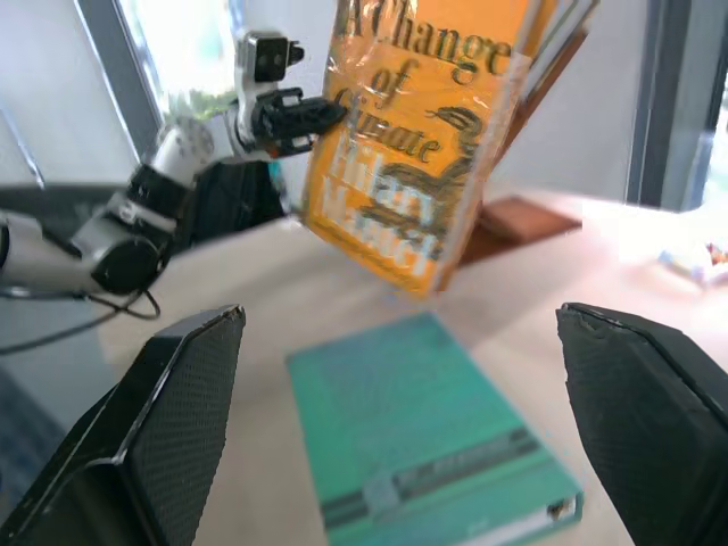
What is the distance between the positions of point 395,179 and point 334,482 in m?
0.256

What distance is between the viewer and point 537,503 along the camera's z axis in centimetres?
27.9

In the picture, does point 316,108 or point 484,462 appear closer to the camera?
point 484,462

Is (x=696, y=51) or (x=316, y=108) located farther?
(x=696, y=51)

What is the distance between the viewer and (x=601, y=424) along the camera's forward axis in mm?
83

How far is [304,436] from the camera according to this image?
0.352m

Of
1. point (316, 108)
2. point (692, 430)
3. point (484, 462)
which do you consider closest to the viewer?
point (692, 430)

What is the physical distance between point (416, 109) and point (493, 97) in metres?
0.067

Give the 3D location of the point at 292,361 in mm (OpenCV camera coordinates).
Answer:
(-61, 82, 421)

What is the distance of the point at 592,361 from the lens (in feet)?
0.285

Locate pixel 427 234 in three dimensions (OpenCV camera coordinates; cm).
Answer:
(6.3, -3.6, 40.8)

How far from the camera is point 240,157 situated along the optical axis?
0.466m

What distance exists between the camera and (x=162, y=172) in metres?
0.456

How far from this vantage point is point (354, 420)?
0.359 meters

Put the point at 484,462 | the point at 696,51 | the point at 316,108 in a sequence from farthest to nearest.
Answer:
the point at 696,51 > the point at 316,108 > the point at 484,462

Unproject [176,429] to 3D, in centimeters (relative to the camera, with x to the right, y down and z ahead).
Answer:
(-2.8, 2.4, 6.9)

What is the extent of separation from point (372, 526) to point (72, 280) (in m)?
0.344

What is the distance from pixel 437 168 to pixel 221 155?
247 millimetres

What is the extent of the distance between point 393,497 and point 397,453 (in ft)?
0.113

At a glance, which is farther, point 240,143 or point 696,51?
point 696,51

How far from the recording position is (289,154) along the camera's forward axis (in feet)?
1.530

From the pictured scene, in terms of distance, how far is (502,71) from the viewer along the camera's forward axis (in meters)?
0.319
